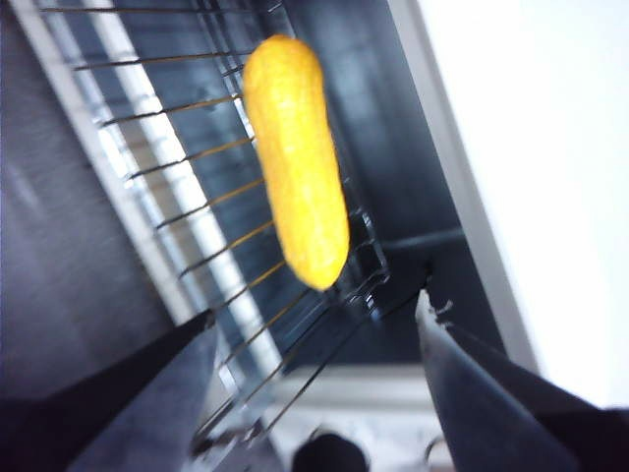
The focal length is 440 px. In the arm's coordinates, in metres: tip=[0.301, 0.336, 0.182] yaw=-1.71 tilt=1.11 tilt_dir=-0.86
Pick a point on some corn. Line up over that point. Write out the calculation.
Corn: at (294, 157)
Where the gripper would land: (46, 367)
Gap right in the image ≈ 0.046 m
Gap up in the image ≈ 0.099 m
Image right, in the arm's axes = (cos(yaw), sin(yaw)) = (cos(-1.71), sin(-1.71)) = (-0.139, -0.990)
Image up, in the arm's axes = (-sin(yaw), cos(yaw)) = (0.990, -0.139)
Move = gap right * image right + gap up * image up = 0.046 * (-0.139, -0.990) + 0.099 * (0.990, -0.139) = (0.092, -0.059) m
New position = tip + move = (0.301, 0.336) + (0.092, -0.059) = (0.393, 0.277) m
Length of the move = sqrt(0.092^2 + (-0.059)^2) = 0.109 m
Lined up before the move (within 0.02 m)? 0.109 >= 0.02, so no
